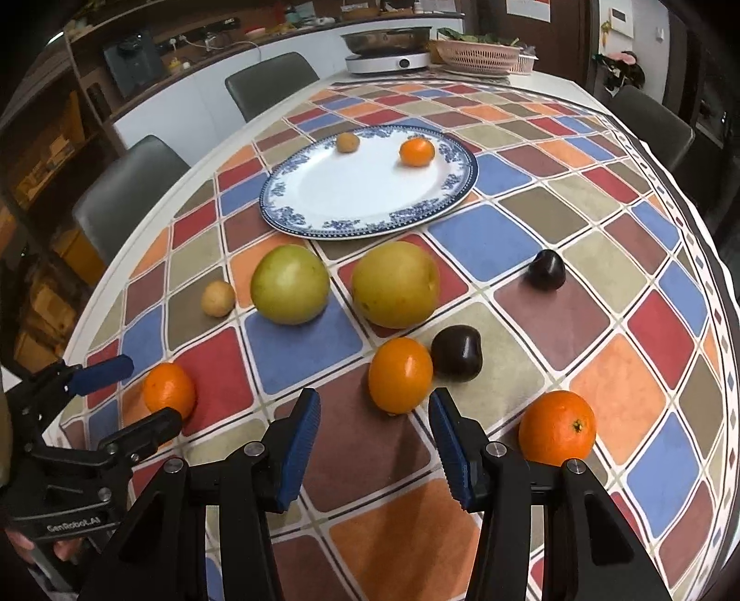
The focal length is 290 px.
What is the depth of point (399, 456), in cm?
13.2
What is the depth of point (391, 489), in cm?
12.4
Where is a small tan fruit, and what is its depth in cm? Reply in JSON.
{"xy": [218, 299], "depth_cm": 18.3}
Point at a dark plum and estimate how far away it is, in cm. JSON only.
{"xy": [457, 353], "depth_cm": 13.4}
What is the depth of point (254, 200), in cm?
27.9
